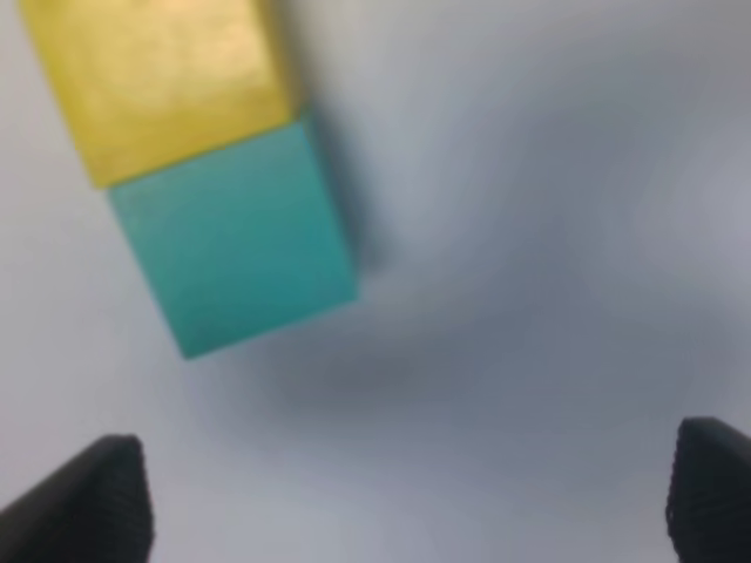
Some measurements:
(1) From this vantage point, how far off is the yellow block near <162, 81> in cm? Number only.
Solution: 12.7
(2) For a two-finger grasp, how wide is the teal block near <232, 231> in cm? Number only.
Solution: 3.9
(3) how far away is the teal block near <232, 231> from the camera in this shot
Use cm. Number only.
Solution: 13.8
